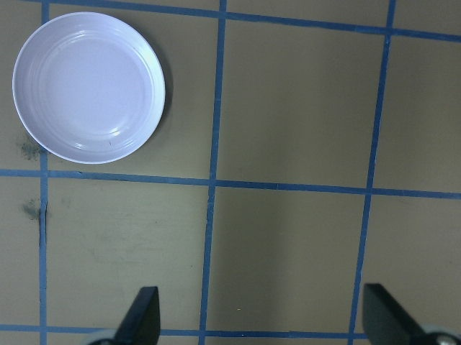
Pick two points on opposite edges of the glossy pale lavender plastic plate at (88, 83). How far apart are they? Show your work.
Physical size ≈ 19.6 cm
Edges: (12, 88), (164, 88)
Size in pixels = 164 - 12 = 152 px
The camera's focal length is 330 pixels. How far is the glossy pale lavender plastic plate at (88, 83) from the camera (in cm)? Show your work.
Distance from the camera = focal length × physical size / size in pixels = 330 × 19.6 / 152 = 42.6 cm
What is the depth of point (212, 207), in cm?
49.6
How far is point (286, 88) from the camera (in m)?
0.484
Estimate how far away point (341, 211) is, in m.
0.511
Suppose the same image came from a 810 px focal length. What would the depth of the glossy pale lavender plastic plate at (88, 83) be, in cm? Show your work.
Distance from the camera = focal length × physical size / size in pixels = 810 × 19.6 / 152 = 104.4 cm
